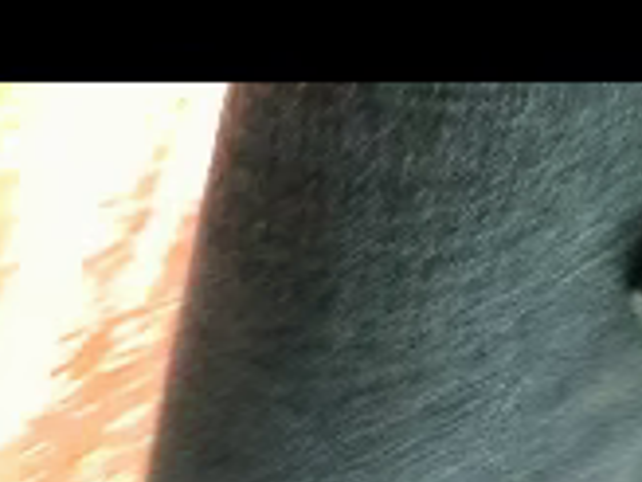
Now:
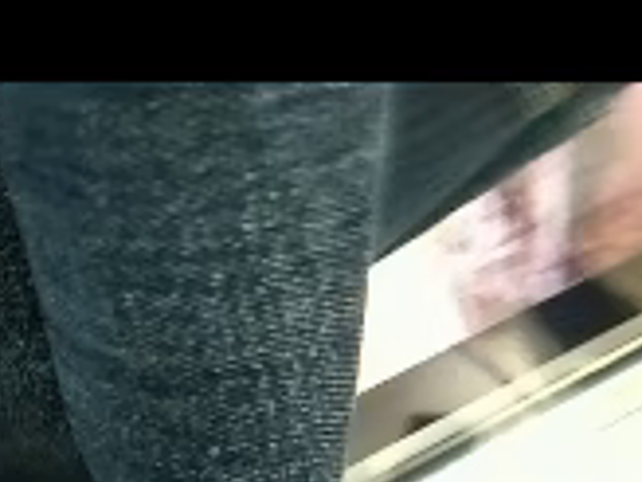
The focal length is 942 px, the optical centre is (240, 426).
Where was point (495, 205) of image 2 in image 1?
out of view
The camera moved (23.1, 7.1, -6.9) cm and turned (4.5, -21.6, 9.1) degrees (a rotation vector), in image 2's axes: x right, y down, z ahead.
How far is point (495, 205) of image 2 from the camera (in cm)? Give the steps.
In image 1: out of view, so can't triangulate
Estimated depth ~ 39.7 cm
